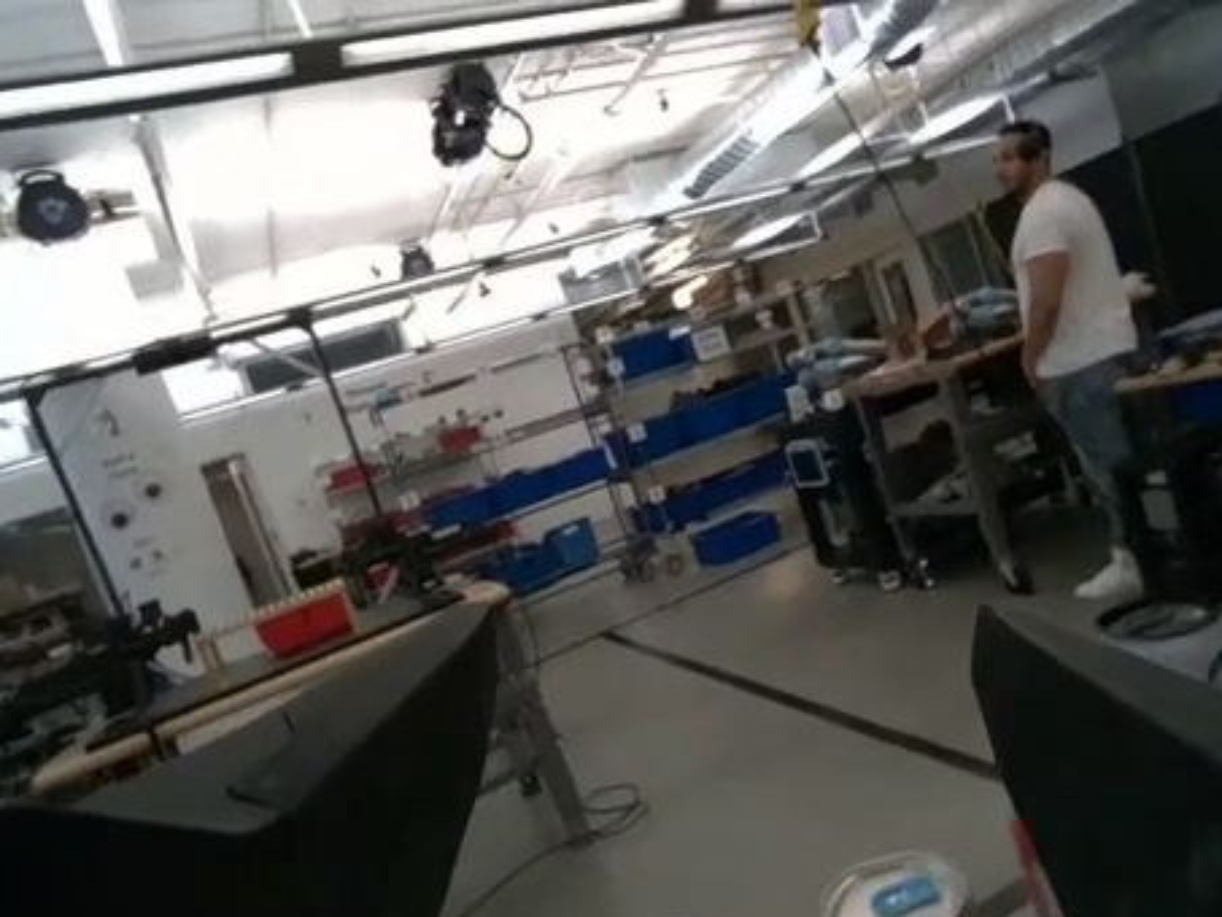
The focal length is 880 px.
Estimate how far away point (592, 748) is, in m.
3.185
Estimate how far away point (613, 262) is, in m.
5.084
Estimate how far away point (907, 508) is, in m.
3.735
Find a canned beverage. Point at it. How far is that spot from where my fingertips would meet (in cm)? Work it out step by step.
Where the fingertips would meet: pixel (756, 646), depth ≈ 11.0 cm
Canned beverage: pixel (899, 915), depth ≈ 29.7 cm
Forward = object depth − fingertip depth = 29.7 − 11.0 = 18.7 cm
Right of the fingertips ≈ 6.7 cm
Down from the fingertips ≈ 12.5 cm
Distance = √(forward² + right² + down²) = √(18.7² + 6.7² + 12.5²) = 23.5 cm
